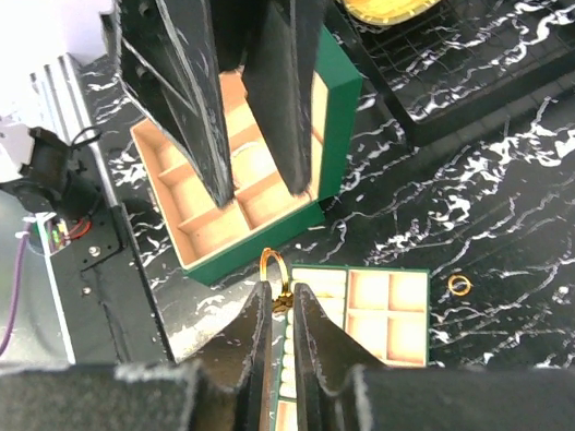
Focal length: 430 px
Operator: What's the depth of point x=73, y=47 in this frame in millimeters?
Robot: 752
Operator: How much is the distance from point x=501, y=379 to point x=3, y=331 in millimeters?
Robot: 702
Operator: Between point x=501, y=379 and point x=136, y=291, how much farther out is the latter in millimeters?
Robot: 520
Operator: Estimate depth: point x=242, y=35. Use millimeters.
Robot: 203
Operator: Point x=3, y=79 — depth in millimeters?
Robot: 748
